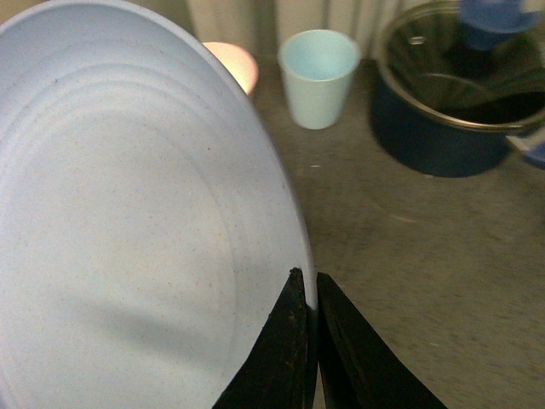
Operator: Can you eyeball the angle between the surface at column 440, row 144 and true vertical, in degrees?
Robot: 3
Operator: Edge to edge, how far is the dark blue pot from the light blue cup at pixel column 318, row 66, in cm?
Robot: 2.4
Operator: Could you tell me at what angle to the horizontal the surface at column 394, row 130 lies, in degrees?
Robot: 88
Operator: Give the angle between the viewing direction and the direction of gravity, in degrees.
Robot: 28
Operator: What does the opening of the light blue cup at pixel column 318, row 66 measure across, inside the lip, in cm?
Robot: 7.6
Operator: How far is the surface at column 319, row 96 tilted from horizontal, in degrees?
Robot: 85
